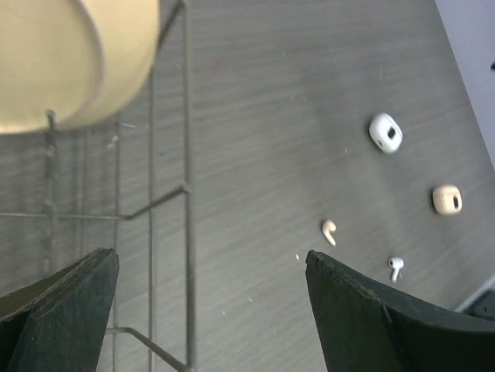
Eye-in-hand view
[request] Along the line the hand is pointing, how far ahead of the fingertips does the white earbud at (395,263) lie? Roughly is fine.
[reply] roughly 0.16 m
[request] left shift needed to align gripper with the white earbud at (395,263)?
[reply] nope
